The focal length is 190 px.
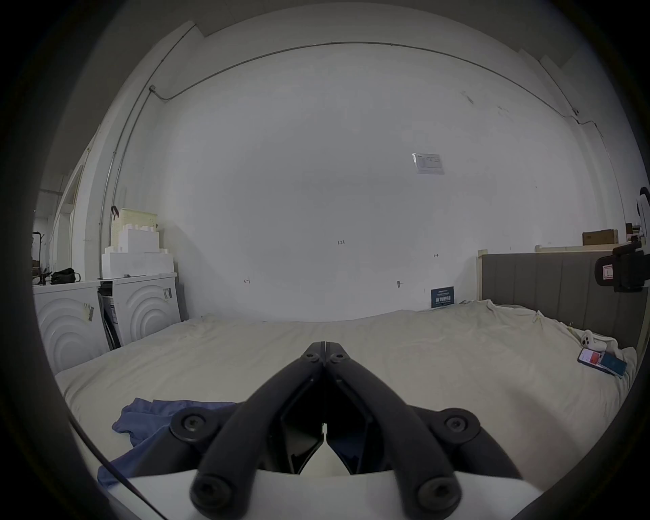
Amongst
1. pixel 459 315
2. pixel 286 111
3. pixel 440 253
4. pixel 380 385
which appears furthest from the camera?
pixel 286 111

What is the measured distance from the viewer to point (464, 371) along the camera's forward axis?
399 mm

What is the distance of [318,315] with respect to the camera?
3.833 feet

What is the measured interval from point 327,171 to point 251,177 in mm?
545

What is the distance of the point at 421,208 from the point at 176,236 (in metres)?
1.882

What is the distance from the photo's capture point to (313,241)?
1176 millimetres

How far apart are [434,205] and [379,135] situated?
0.619 m

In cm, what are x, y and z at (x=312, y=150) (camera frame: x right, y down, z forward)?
(-8.7, -75.7, 117.4)

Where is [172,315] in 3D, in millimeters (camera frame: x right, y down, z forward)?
(-1112, 401, 1065)

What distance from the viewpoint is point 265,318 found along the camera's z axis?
120.1 cm

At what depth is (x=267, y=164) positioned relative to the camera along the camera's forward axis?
120.6cm

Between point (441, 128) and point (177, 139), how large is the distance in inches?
95.57

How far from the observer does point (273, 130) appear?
3.949 feet

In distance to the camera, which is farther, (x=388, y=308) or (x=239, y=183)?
(x=239, y=183)

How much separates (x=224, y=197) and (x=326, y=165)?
0.771 meters

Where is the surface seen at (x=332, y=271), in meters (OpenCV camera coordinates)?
(0.045, 0.064, 1.164)

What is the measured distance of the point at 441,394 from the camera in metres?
0.343

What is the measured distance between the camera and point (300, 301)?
1.181 meters

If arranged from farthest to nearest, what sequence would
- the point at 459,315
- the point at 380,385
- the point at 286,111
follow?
the point at 286,111 → the point at 459,315 → the point at 380,385

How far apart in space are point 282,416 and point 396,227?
119.8 cm

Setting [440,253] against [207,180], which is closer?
[440,253]

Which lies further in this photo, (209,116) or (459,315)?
(209,116)

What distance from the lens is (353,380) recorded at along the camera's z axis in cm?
7.0
